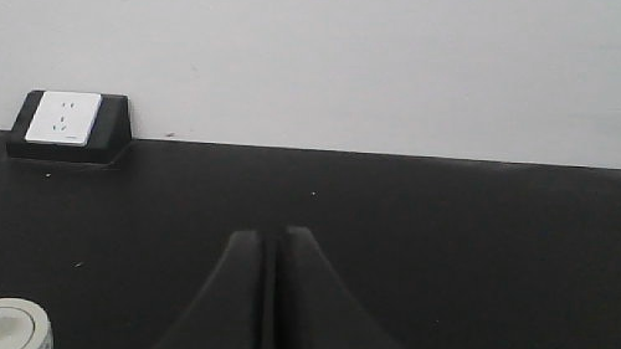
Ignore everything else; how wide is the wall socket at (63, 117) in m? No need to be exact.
approximately 0.09 meters
